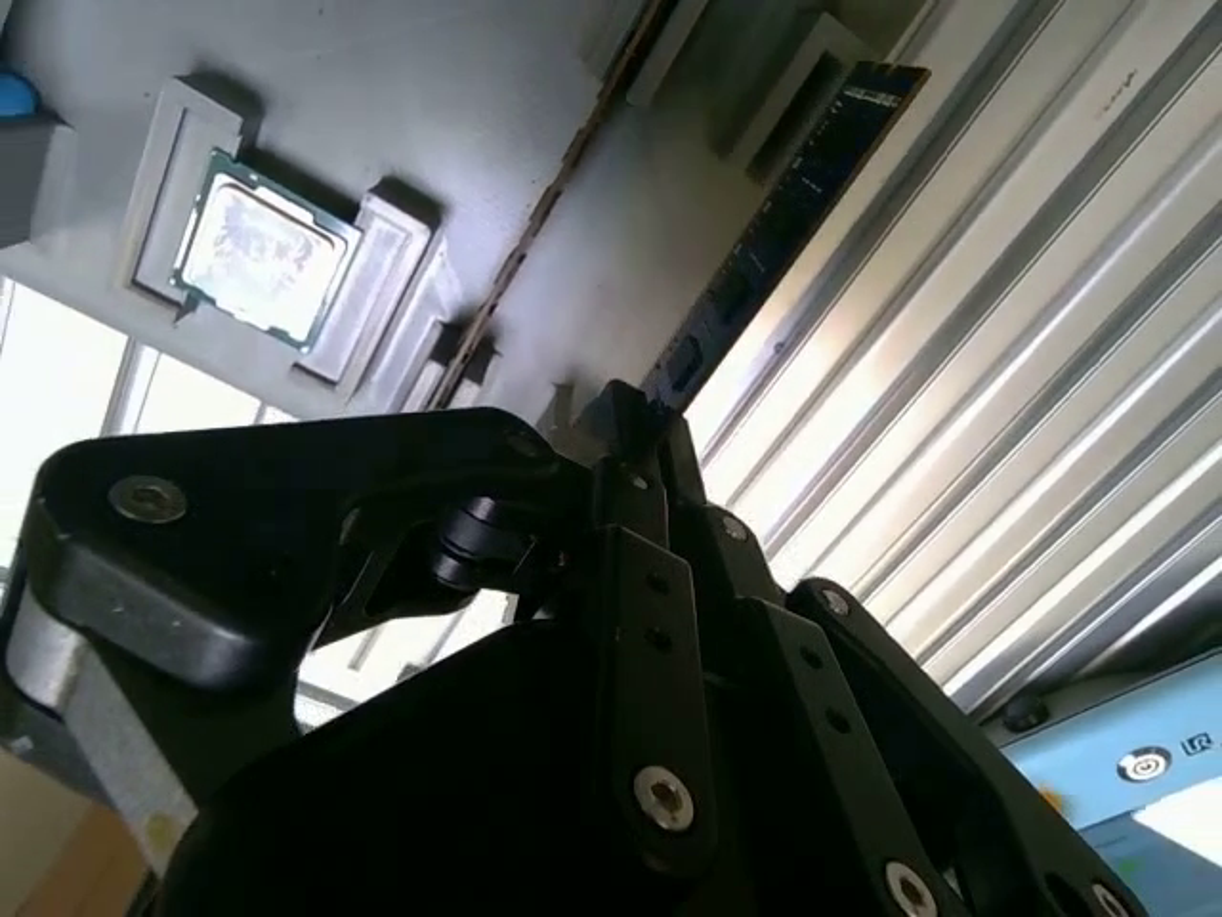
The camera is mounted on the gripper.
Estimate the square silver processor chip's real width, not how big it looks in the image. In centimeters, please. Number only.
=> 3.7
